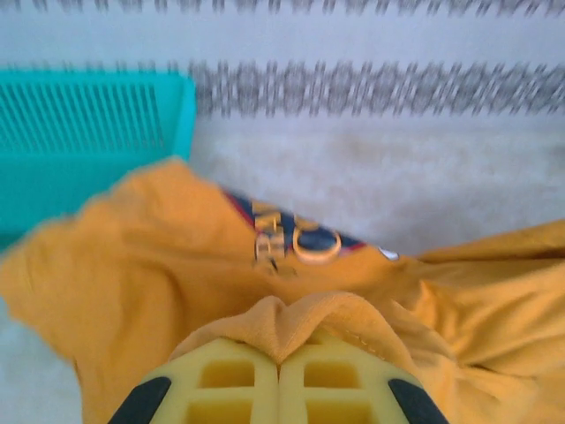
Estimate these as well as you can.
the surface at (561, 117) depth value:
51.9 cm
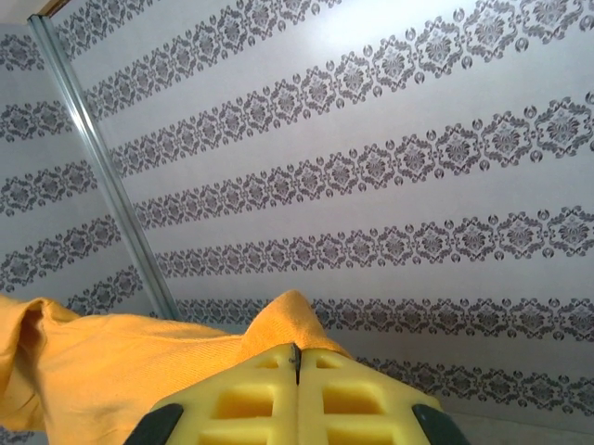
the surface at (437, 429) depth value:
5.6 cm
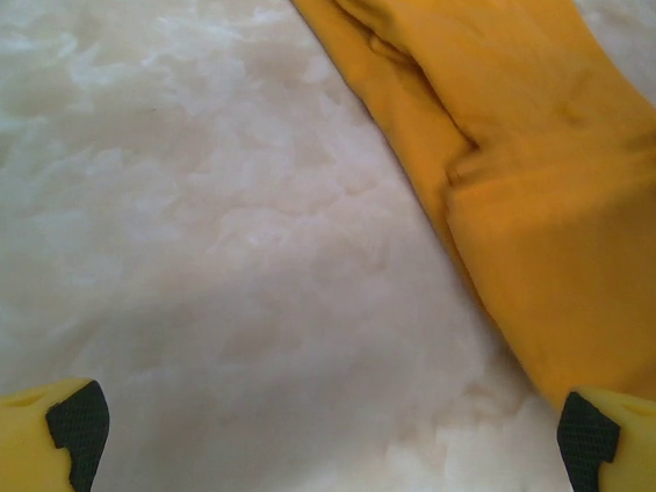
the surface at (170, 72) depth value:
26.1 cm
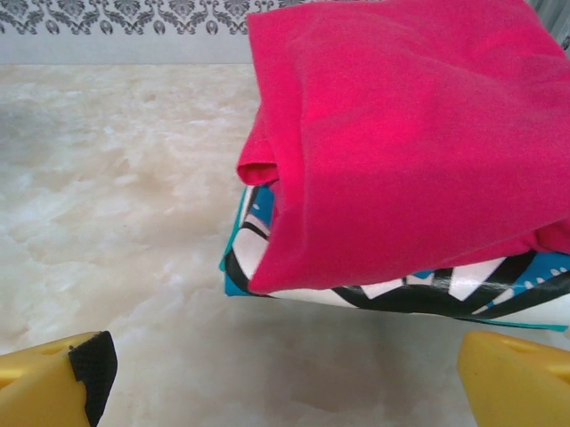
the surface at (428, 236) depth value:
11.4 cm
